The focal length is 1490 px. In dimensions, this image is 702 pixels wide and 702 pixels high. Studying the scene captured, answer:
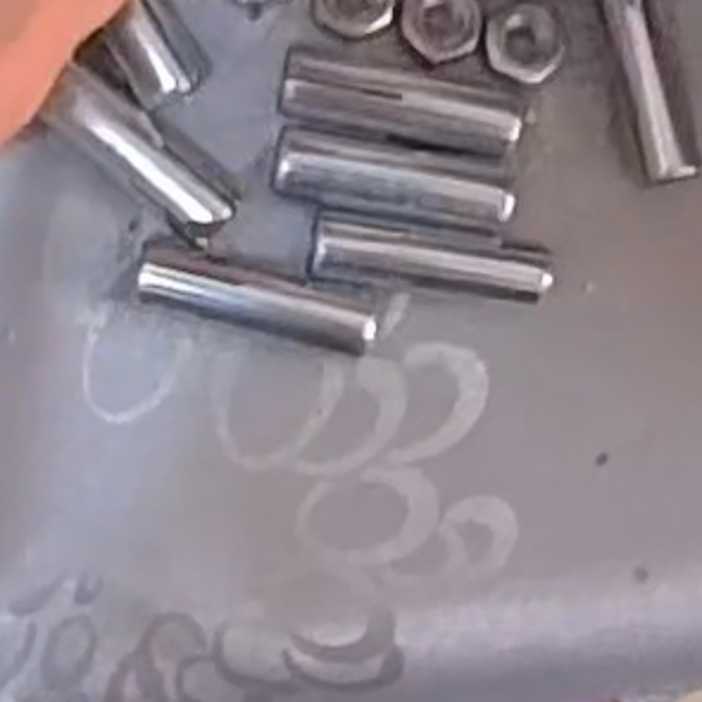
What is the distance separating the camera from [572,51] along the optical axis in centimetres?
25.4

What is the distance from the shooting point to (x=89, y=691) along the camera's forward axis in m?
0.25

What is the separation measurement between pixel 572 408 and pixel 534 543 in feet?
0.08

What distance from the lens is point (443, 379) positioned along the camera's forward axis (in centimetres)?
25.1

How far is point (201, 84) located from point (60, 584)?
0.09 metres

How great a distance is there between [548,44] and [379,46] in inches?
1.12

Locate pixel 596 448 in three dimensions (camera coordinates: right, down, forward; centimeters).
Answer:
(4.2, 1.7, 25.4)

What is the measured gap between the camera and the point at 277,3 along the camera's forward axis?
0.25m

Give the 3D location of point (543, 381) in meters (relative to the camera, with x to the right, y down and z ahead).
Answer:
(0.033, 0.005, 0.253)

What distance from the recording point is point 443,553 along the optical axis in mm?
250

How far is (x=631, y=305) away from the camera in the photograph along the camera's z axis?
256 mm

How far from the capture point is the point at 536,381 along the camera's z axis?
0.831 feet

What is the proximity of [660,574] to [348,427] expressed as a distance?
0.196 feet

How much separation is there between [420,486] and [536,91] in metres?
0.07

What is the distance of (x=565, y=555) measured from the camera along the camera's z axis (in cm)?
25.3

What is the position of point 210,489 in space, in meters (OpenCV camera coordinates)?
(-0.023, 0.023, 0.244)

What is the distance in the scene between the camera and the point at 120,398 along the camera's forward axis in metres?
0.24

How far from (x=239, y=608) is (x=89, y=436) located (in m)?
0.04
